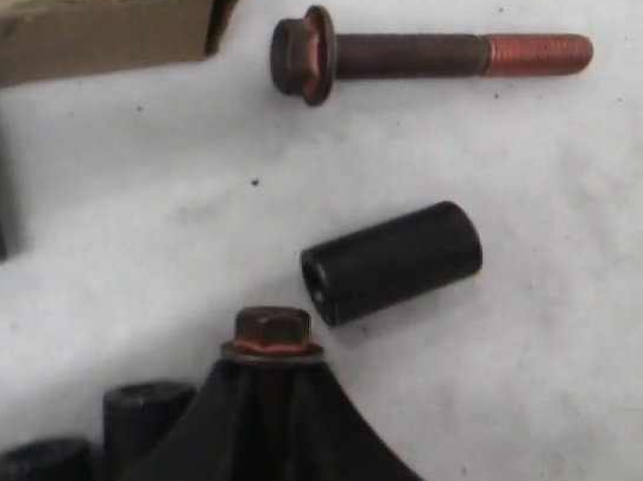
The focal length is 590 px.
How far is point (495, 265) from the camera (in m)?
0.138
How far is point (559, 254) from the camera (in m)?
0.141
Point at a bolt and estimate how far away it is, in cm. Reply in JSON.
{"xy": [309, 56], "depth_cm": 12.0}
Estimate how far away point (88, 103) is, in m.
0.127
